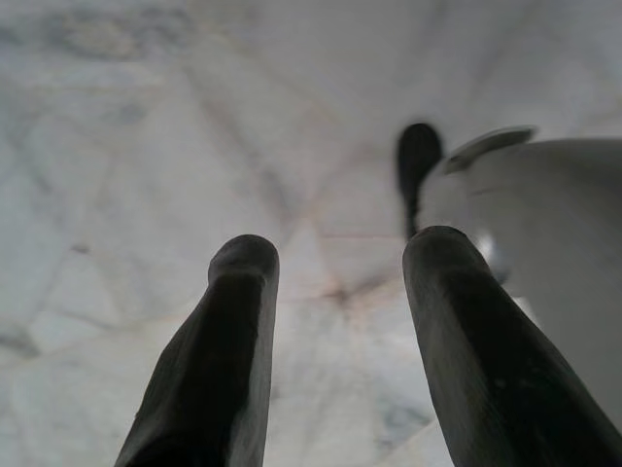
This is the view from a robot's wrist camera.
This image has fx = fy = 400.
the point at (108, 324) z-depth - 65cm
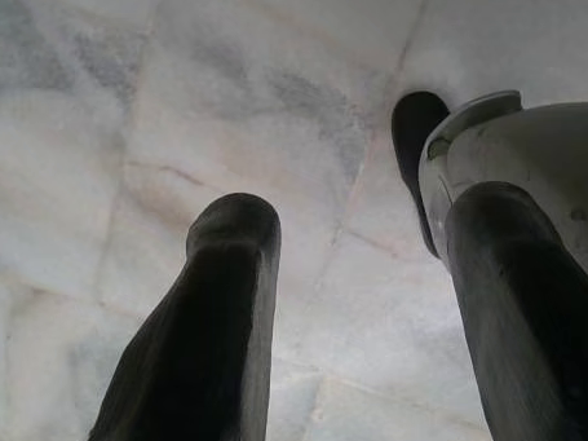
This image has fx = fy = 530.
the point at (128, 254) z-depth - 65cm
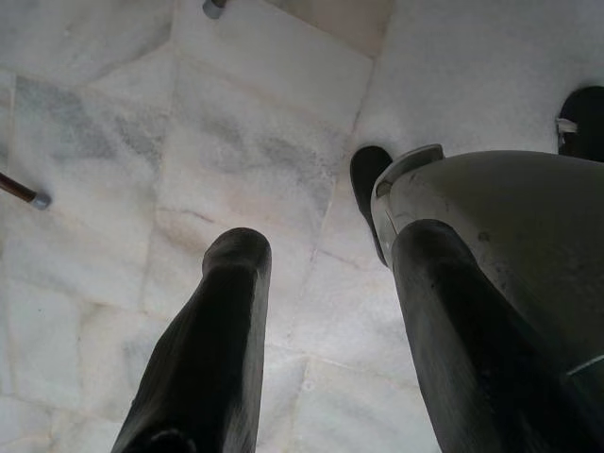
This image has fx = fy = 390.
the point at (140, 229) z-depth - 62cm
